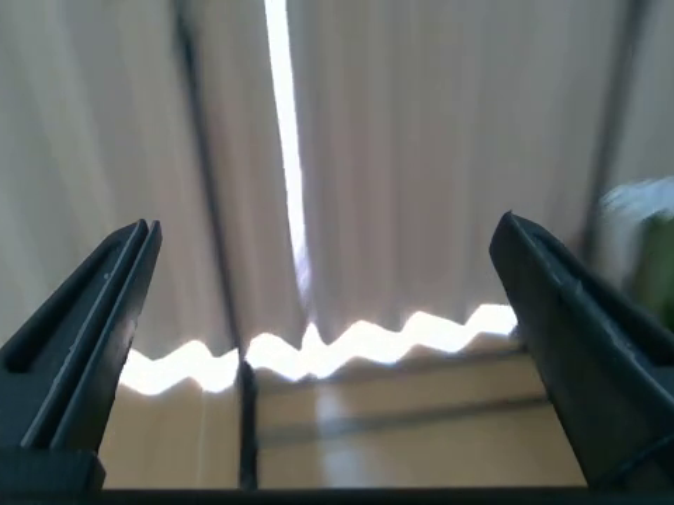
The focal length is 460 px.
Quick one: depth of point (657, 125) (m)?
1.133
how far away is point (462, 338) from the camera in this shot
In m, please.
1.281
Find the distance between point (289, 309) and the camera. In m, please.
1.190
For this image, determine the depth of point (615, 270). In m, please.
1.006
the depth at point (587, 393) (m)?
0.150
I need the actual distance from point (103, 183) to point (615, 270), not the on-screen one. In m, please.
1.096
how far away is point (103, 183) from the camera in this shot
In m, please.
0.952
